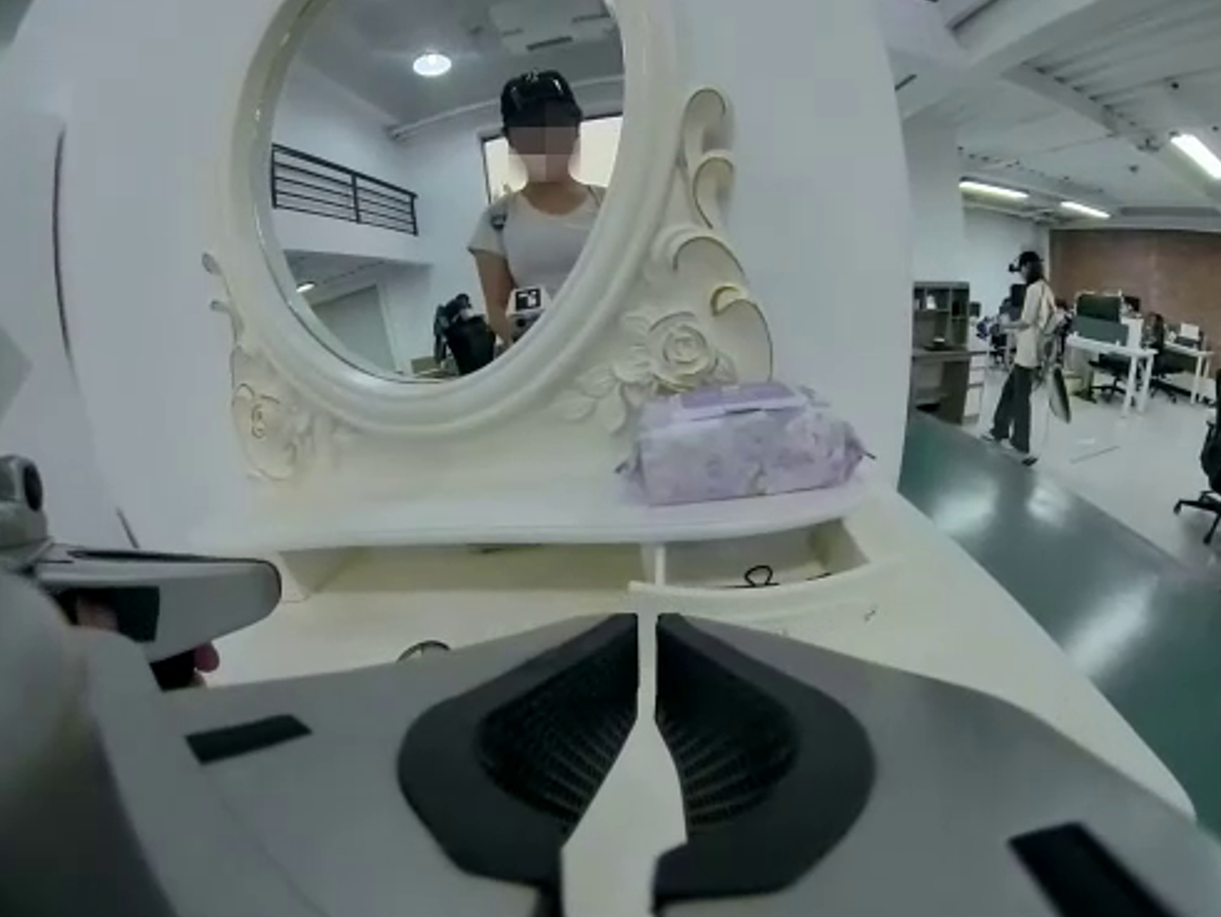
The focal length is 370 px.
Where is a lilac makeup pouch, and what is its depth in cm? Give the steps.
Pixel: (751, 437)
Edges: (634, 450), (853, 431)
Span in pixels = sqrt((853 - 634)^2 + (450 - 431)^2) = 220 px
Real span: about 15.2 cm
Distance from the camera = focal length * real span / span in pixels = 370 * 15.2 / 220 = 25.6 cm
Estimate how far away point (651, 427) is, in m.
0.259
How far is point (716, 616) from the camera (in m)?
0.204
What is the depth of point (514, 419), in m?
0.355
